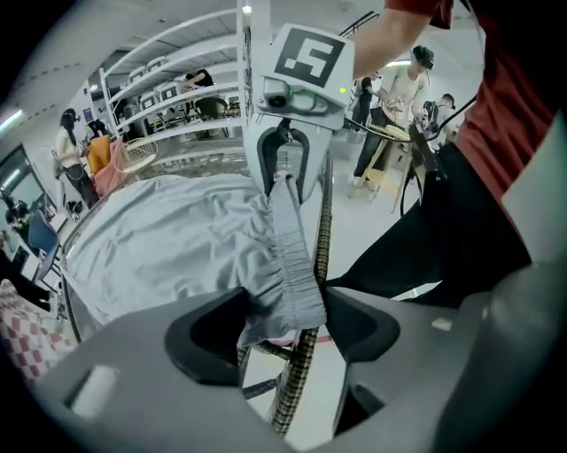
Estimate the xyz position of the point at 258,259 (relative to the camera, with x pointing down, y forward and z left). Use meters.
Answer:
(0.033, 0.115, 0.021)

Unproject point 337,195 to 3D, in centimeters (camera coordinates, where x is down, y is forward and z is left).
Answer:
(-28.3, 132.4, -57.9)

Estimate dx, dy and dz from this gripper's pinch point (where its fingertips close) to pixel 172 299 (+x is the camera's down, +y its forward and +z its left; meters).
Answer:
(0.014, -0.022, 0.104)

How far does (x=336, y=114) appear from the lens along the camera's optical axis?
0.375 feet

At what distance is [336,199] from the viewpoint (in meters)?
1.287

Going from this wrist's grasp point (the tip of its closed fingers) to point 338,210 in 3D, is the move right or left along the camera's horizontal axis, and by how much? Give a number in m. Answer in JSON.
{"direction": "right", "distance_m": 0.530}

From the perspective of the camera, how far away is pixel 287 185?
156mm

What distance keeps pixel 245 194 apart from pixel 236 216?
4.1cm

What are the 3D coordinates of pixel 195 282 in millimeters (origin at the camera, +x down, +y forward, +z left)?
(55, 103, 79)

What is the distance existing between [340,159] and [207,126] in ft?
6.267

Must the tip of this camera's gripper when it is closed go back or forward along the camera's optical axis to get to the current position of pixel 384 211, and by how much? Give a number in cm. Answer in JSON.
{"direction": "forward", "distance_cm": 111.7}

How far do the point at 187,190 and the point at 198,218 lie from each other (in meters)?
0.084

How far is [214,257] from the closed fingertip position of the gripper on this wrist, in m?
0.078

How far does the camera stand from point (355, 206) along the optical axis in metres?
1.240

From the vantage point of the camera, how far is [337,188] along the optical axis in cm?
140.9

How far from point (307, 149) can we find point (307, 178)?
1.28 inches

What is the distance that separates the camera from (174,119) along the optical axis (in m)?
2.468

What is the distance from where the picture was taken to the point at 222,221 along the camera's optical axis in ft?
0.504

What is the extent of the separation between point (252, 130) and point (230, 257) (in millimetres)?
148

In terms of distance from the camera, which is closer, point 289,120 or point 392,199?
point 289,120

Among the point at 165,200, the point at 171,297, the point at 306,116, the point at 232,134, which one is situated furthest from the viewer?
the point at 232,134

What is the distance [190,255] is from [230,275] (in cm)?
5.2

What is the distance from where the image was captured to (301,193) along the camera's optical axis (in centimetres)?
15.4

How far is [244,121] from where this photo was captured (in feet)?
4.046

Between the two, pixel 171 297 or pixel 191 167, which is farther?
pixel 191 167

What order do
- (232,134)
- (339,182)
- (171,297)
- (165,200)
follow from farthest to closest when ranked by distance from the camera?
1. (232,134)
2. (339,182)
3. (165,200)
4. (171,297)

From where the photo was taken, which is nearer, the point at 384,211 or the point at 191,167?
the point at 384,211
